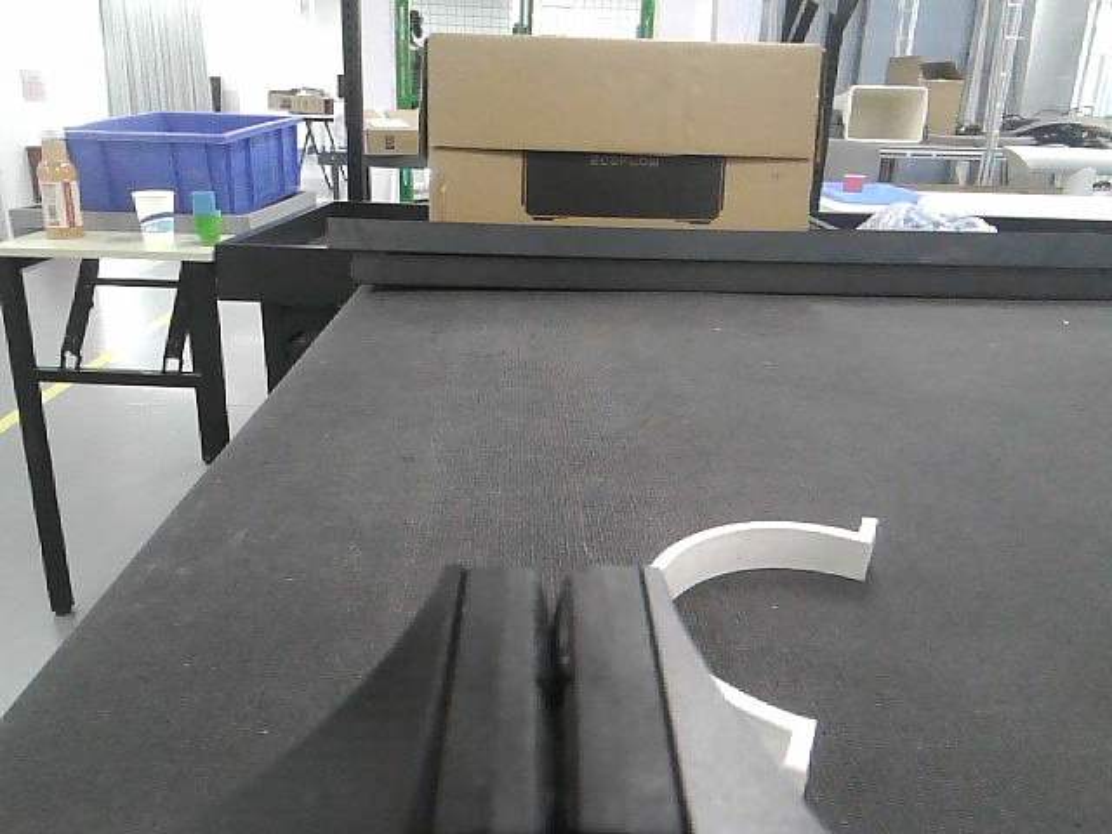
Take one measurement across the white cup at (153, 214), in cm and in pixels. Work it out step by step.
Physical size ≈ 8.9 cm
Opposite edges: (153, 190), (153, 244)
Size in pixels = 244 - 190 = 54 px
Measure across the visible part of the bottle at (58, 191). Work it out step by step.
Physical size ≈ 18.6 cm
Opposite edges: (51, 131), (65, 237)
Size in pixels = √((65 - 51)² + (237 - 131)²) = 107 px
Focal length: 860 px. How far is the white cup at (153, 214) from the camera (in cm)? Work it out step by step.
Distance = focal length × physical size / size in pixels = 860 × 8.9 / 54 = 141.7 cm
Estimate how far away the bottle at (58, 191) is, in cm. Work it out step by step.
Distance = focal length × physical size / size in pixels = 860 × 18.6 / 107 = 149.5 cm
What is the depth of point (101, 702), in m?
0.338
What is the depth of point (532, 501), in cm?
50.0
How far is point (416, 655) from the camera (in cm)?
9.1
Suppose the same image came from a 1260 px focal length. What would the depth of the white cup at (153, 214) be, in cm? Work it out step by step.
Distance = focal length × physical size / size in pixels = 1260 × 8.9 / 54 = 207.7 cm
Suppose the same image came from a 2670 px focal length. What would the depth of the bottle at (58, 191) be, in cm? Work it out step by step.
Distance = focal length × physical size / size in pixels = 2670 × 18.6 / 107 = 464.1 cm
